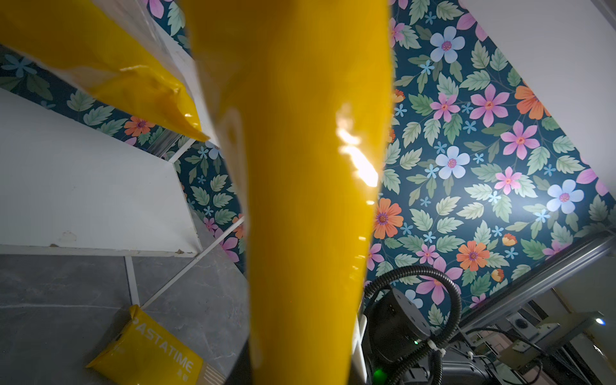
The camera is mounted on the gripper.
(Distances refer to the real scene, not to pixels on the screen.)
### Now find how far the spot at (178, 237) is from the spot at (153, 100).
Estimated: 26.7 cm.

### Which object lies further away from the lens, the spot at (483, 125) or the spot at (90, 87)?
The spot at (483, 125), I'd say.

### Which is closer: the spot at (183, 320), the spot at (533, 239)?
the spot at (183, 320)

